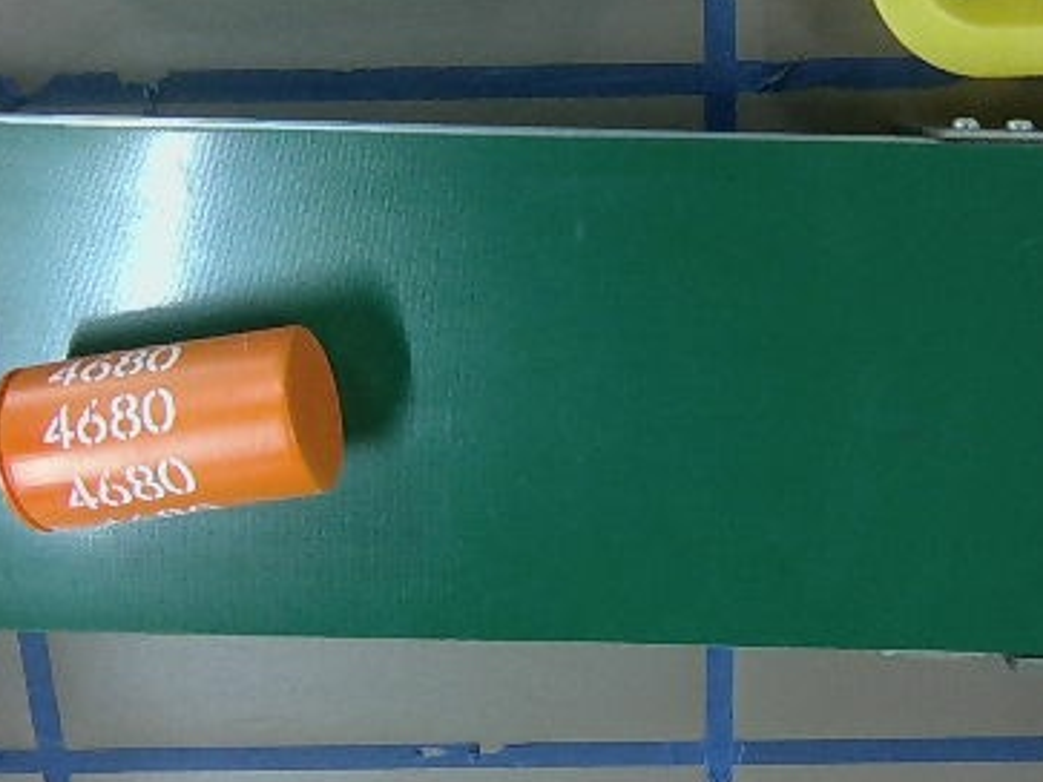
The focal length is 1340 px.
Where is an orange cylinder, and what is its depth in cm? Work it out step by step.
Position in the image: (168, 429)
Edges: (154, 349), (178, 514)
Apparent span = sqrt((178 - 154)^2 + (514 - 349)^2) = 167 px
Physical span ≈ 4.5 cm
Depth = focal length * physical span / apparent span = 1340 * 4.5 / 167 = 36.1 cm
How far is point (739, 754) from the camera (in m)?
0.487
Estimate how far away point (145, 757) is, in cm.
49.0
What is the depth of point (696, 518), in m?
0.387
